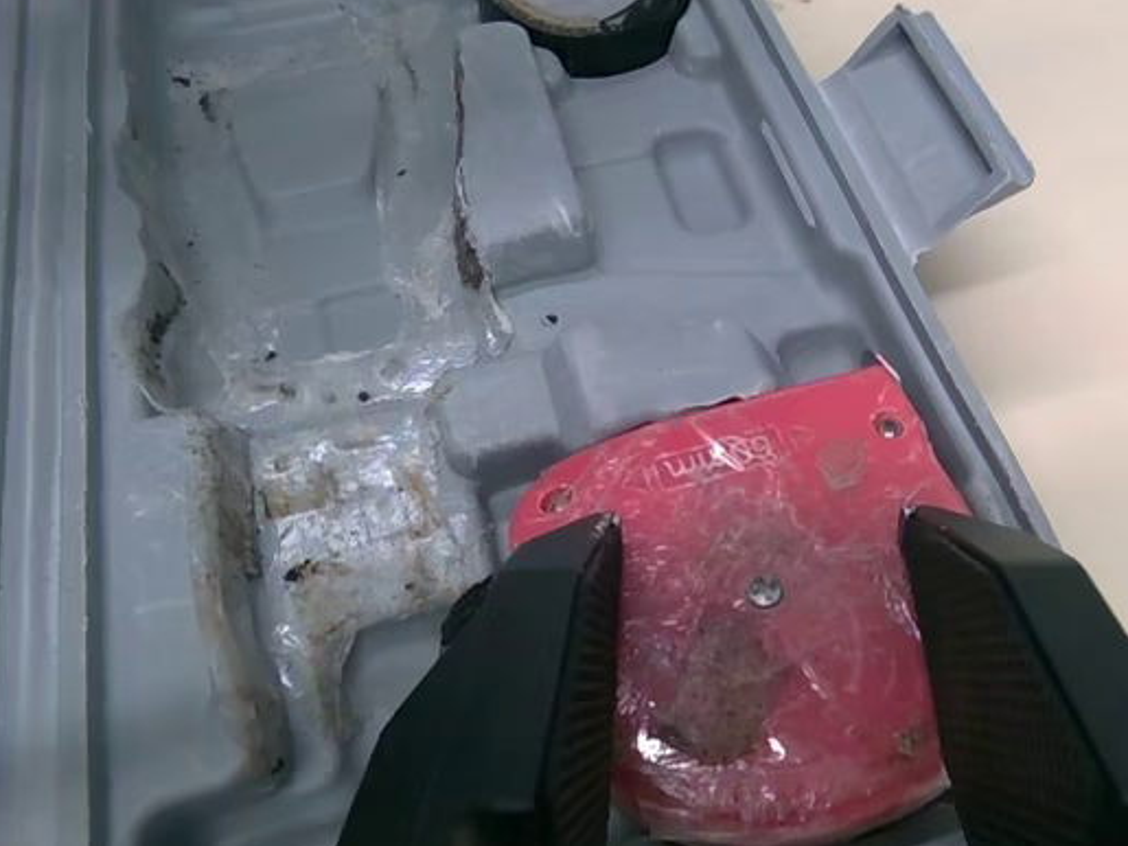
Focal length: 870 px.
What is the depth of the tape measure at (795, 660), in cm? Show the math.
Physical size ≈ 5.2 cm
Edges: (692, 412), (866, 829)
Apparent size = √((866 − 692)² + (829 − 412)²) = 452 px
Depth = focal length × physical size / apparent size = 870 × 5.2 / 452 = 10.0 cm
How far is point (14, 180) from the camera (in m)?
0.135
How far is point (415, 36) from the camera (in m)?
0.176
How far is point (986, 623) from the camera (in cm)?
7.8
